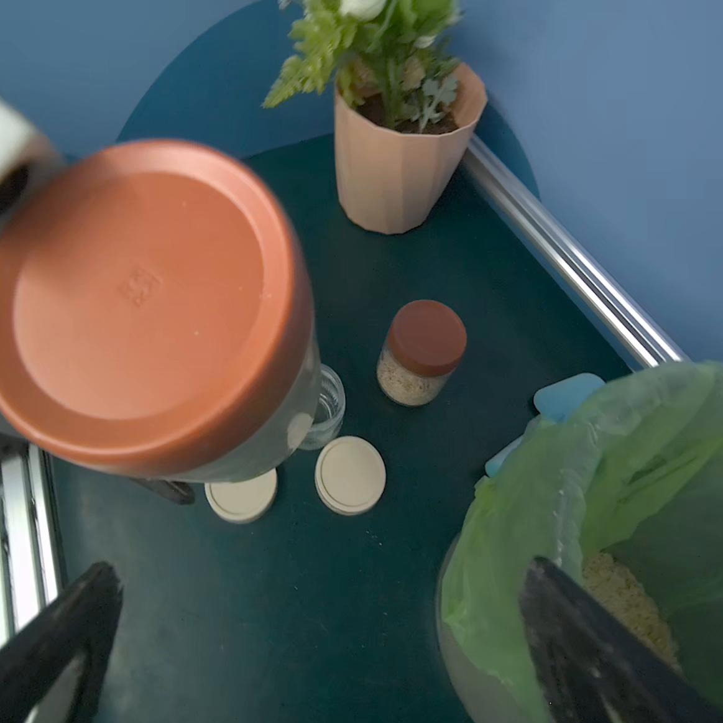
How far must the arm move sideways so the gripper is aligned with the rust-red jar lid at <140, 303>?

It's 3.8 cm to the left.

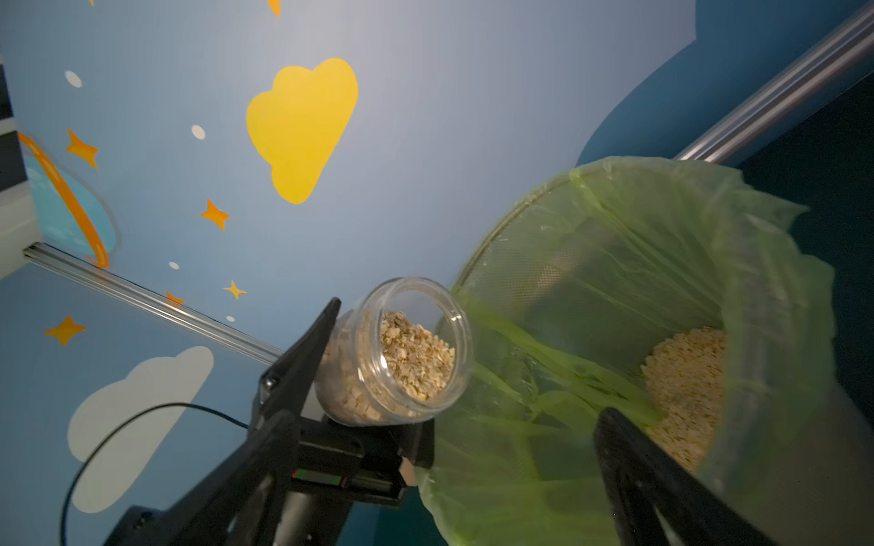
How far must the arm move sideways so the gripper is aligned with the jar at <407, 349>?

It's 2.0 cm to the left.

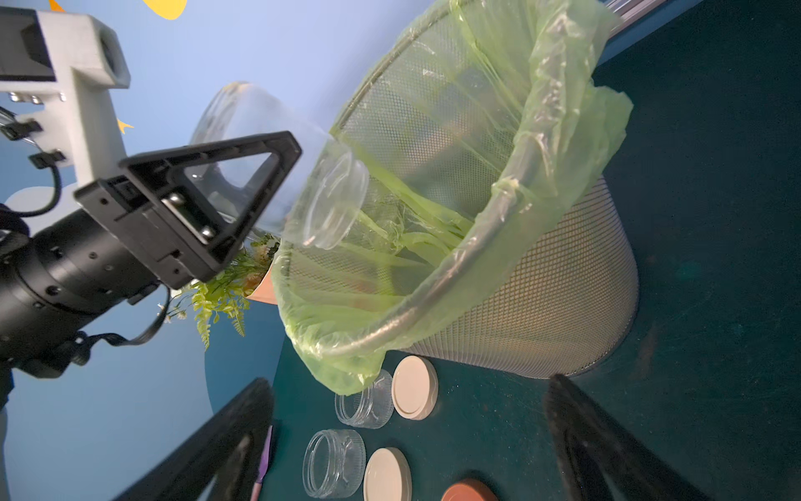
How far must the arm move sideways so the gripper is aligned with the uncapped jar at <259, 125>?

It's 8.8 cm to the left.

